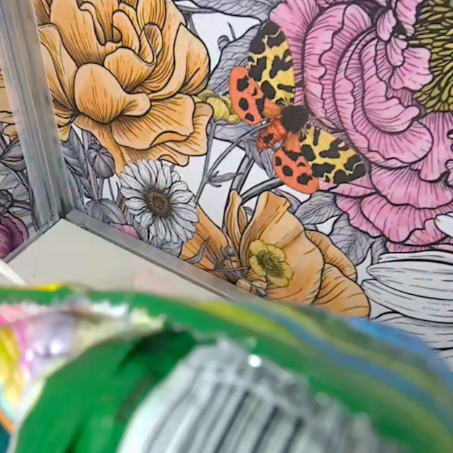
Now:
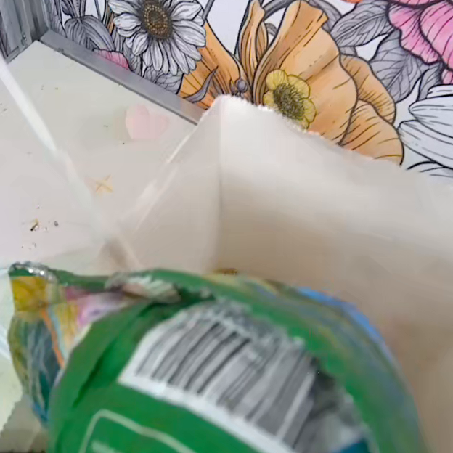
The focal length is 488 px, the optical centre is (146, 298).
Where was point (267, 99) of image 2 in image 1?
[252, 262]
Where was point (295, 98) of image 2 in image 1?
[275, 261]
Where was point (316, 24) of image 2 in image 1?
[282, 208]
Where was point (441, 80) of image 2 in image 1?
[387, 249]
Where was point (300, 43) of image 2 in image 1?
[272, 221]
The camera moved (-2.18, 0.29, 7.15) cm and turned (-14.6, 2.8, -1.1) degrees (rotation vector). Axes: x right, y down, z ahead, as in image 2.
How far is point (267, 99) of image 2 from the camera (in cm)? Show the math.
Same point in image 1: (252, 262)
Lens distortion: small, but non-square pixels can throw off triangulation
Depth by eye ≈ 51.3 cm
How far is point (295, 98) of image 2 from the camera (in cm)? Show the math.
Same point in image 1: (275, 261)
Lens distortion: small, but non-square pixels can throw off triangulation
Depth by eye ≈ 48.9 cm
